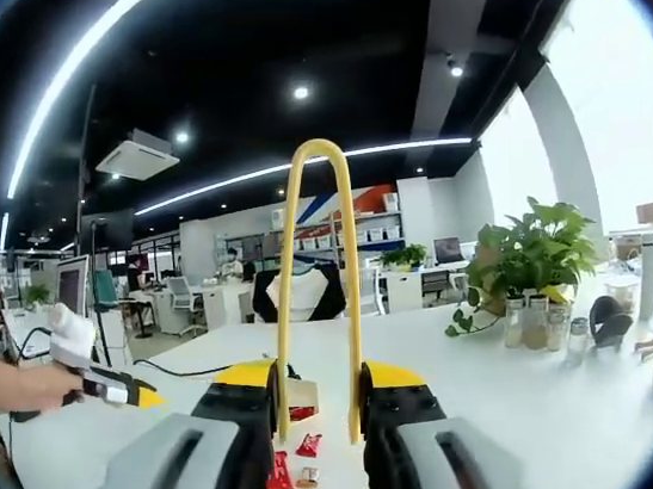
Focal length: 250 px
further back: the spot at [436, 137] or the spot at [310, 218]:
the spot at [310, 218]
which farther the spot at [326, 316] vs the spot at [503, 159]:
the spot at [503, 159]
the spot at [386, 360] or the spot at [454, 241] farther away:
the spot at [454, 241]
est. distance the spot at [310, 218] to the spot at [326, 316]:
4.4 metres
